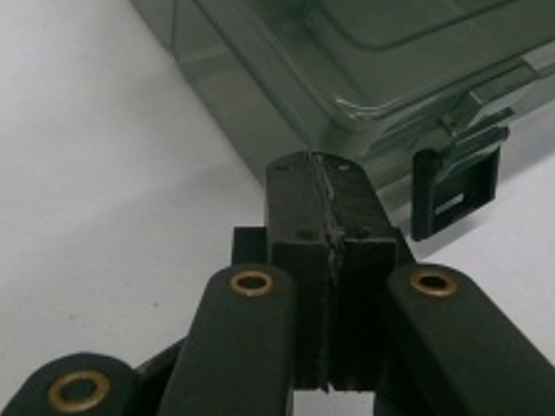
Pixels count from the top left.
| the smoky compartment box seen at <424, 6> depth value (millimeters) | 131 |
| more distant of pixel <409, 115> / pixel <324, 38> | pixel <324, 38> |
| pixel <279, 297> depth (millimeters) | 65 |
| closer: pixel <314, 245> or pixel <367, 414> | pixel <314, 245> |
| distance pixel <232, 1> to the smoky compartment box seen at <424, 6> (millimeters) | 49 |
